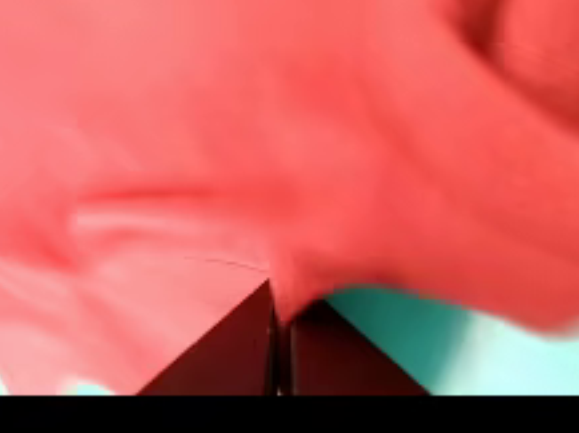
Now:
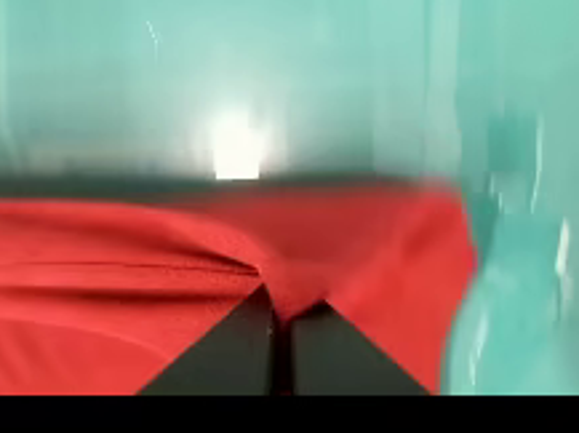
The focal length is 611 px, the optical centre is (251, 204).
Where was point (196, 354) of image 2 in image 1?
on the gripper
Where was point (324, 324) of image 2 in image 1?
on the gripper
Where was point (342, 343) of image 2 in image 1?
on the gripper
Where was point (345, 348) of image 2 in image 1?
on the gripper
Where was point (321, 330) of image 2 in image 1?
on the gripper
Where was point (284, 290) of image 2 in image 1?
on the gripper
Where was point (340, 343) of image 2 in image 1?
on the gripper
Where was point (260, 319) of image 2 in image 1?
on the gripper
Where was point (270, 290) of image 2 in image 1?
on the gripper
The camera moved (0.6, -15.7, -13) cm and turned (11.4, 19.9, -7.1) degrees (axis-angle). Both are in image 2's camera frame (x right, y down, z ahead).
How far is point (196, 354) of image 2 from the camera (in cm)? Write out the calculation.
Match in image 1: it moves with the camera, so can't triangulate
Depth by eye ~ 11.8 cm
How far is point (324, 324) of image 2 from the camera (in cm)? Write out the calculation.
Match in image 1: it moves with the camera, so can't triangulate
Depth by eye ~ 13.2 cm
